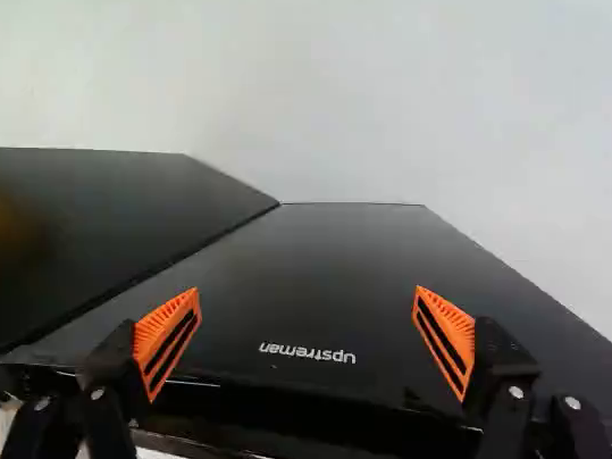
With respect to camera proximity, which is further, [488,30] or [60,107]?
[60,107]

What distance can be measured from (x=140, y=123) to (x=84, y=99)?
9.90 inches

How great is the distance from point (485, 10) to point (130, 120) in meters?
1.169

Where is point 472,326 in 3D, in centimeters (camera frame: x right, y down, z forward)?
(8.2, 4.8, 13.3)

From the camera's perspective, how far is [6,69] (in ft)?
3.447

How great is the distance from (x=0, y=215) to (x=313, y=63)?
0.805 metres

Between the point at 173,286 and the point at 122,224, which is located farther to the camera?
the point at 122,224

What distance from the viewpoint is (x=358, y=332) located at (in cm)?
21.0

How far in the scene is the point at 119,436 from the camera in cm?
8.8

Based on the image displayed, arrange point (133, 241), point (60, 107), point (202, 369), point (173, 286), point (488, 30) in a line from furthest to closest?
point (60, 107)
point (488, 30)
point (133, 241)
point (173, 286)
point (202, 369)

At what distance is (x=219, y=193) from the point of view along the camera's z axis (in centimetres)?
74.4

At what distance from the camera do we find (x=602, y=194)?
2.469 feet

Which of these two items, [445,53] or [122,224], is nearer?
[122,224]

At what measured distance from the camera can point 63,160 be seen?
0.517 m

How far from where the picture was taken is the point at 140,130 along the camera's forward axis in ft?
3.260

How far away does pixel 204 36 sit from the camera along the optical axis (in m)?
0.873

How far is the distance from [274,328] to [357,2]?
92.4 centimetres

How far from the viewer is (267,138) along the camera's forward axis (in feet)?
2.979

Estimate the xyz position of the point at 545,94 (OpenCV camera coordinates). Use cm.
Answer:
(64.7, -36.3, 72.9)

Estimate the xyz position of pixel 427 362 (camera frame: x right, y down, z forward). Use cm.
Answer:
(8.0, 8.8, 17.8)

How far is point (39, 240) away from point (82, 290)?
10.3 centimetres

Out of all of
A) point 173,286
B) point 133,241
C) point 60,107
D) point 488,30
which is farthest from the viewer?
point 60,107

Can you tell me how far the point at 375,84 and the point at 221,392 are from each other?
869 mm
